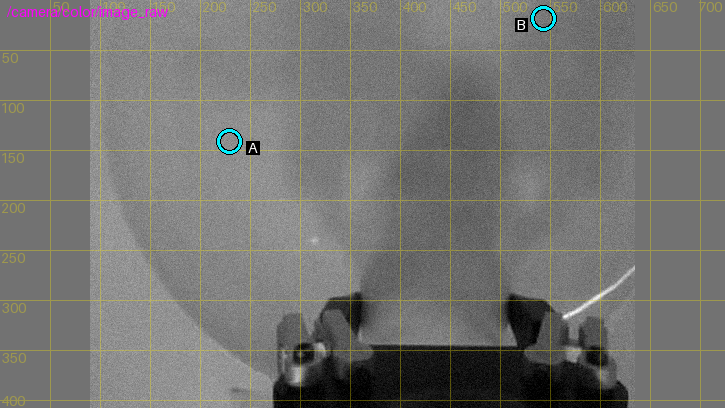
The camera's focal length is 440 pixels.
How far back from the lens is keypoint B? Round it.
23 cm.
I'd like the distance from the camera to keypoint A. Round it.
25 cm.
